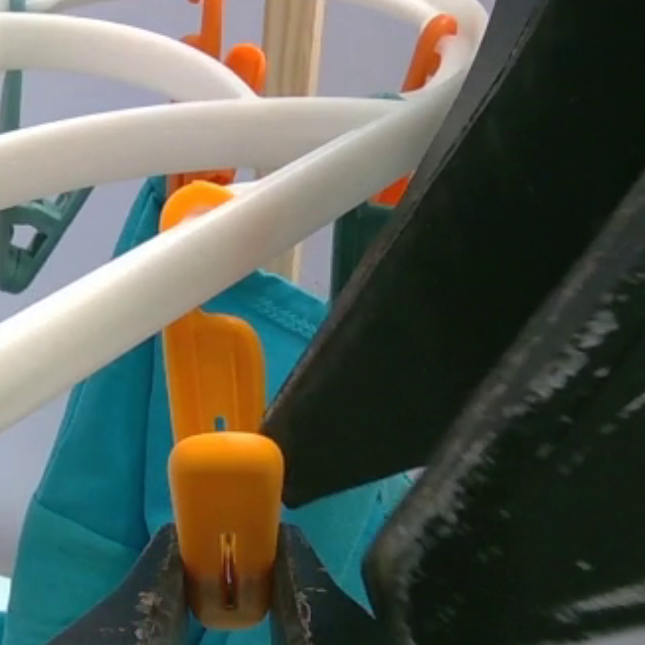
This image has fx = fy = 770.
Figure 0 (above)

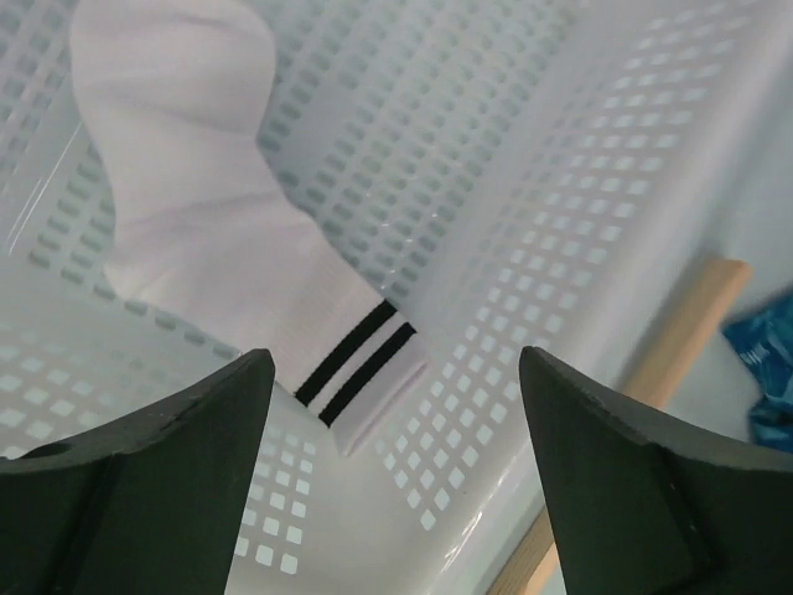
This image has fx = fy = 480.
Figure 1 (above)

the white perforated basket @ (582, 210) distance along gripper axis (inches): 3
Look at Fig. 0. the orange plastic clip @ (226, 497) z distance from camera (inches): 5
